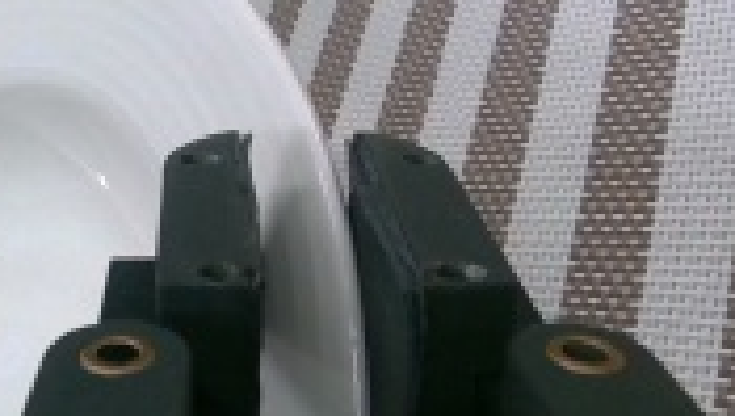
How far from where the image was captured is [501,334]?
7.7 centimetres

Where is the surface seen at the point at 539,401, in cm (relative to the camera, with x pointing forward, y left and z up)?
(6.8, -1.2, -1.4)

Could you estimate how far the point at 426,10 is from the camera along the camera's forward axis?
0.189 metres

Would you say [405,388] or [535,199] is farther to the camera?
[535,199]

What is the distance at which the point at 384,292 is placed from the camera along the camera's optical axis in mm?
84

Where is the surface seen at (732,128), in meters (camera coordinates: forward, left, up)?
(0.138, -0.051, 0.012)

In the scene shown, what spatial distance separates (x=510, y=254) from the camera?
14.9cm

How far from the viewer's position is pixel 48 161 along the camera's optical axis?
18.5 cm

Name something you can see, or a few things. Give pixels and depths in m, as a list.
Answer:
- placemat (699,77): 0.144 m

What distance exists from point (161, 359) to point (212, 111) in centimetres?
6.9

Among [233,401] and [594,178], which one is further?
[594,178]

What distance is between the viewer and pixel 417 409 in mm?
78

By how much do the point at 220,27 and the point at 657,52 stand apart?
70mm

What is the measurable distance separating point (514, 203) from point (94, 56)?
0.081 meters

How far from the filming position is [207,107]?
133 mm

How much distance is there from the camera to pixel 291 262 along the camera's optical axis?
9.7 cm

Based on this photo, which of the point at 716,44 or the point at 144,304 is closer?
the point at 144,304

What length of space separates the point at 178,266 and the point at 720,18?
10.5 centimetres
